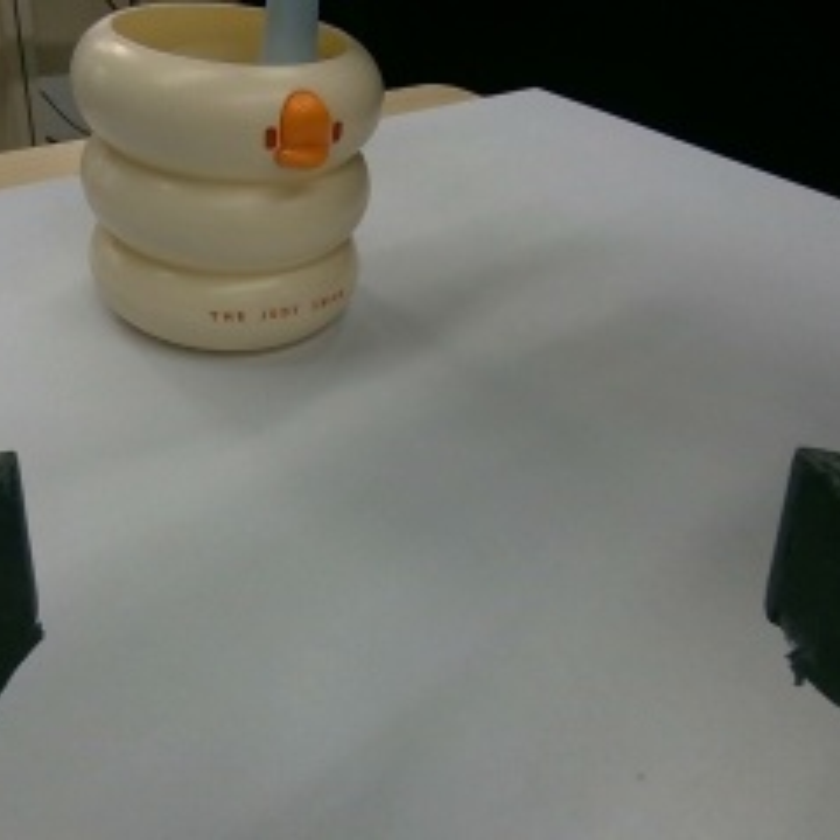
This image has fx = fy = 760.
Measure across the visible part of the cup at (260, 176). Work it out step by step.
Actual size ≈ 9.9 cm
Opposite edges: (82, 176), (369, 176)
Size in pixels = 369 - 82 = 287 px
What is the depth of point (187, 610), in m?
0.20
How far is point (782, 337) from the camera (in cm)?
34.1
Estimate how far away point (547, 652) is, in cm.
19.8
